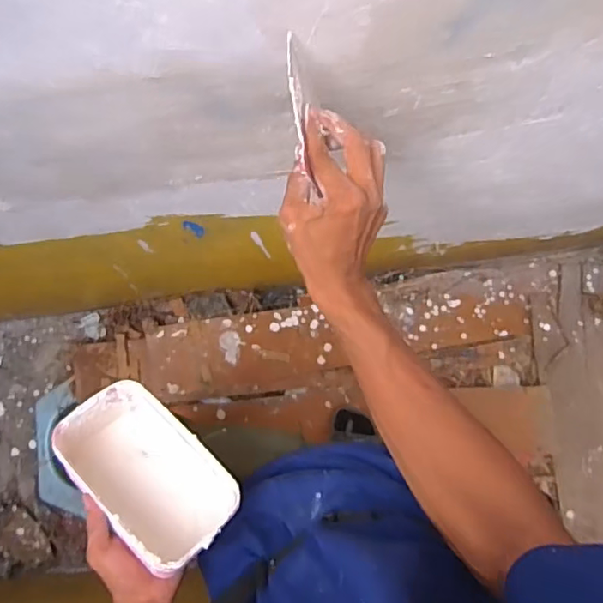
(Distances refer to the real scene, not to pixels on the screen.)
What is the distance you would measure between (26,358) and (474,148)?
46.63 inches

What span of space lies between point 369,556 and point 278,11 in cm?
41.1

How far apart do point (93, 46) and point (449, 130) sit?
39.7cm

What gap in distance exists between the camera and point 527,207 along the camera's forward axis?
1.042m

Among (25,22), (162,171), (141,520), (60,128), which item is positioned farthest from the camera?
(162,171)

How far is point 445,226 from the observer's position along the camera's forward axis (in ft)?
3.576

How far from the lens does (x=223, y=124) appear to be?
1.842ft

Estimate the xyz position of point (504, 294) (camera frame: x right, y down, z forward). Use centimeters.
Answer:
(50.7, -1.8, 145.7)

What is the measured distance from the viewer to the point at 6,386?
4.490 ft

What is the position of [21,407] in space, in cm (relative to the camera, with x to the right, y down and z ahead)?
(-70.6, 26.7, 136.7)

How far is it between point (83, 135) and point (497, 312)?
3.790 ft

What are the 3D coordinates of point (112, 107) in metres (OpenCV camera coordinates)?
(-0.175, -0.179, 0.504)

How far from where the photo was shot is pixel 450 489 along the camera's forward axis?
0.416 metres

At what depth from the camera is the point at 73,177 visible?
24.86 inches

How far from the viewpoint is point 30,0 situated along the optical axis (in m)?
0.360

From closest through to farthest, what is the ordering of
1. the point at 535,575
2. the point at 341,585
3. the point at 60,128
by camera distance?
the point at 535,575 < the point at 341,585 < the point at 60,128

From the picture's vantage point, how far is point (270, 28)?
1.376 feet

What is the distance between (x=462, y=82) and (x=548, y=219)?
2.186 feet

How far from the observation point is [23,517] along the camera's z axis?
132.5 cm

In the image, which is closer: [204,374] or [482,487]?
[482,487]

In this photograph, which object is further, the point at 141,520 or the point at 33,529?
the point at 33,529

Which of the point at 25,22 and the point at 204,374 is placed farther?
the point at 204,374

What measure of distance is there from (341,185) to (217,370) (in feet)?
3.193
